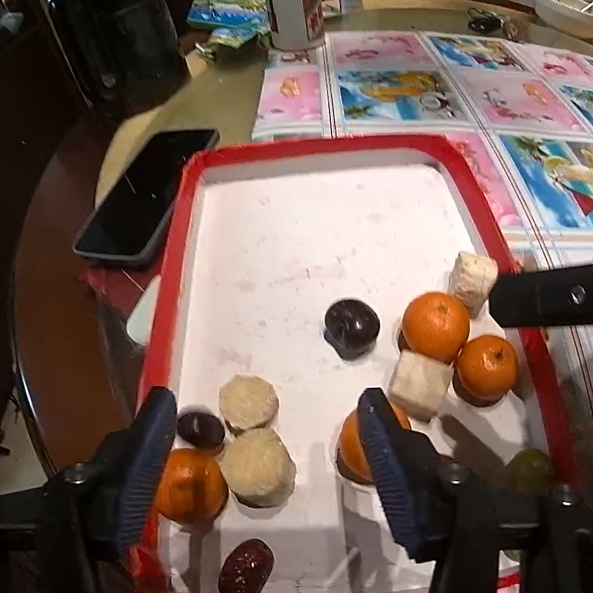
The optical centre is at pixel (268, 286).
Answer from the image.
Operator: camera frame is x forward, y left, z up. where is the reddish date, in centimetres?
Robot: [14.2, 0.9, -12.0]
Operator: Using a camera-centered coordinate system with x forward, y left, z up, where is the dark plum, in centimetres?
Robot: [19.9, -4.2, -1.9]
Operator: Relative to the camera, where is the black phone? Axes are x forward, y left, z up; units are centimetres.
Robot: [31.9, 10.2, 8.0]
